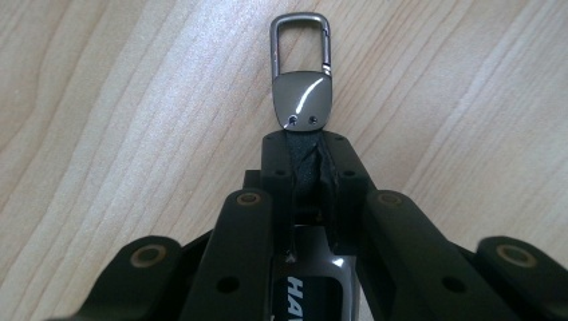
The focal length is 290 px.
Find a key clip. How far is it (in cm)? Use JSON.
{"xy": [302, 96], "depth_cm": 9.1}
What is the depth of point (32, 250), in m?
0.114
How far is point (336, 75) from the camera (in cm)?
11.1
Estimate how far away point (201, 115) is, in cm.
11.1
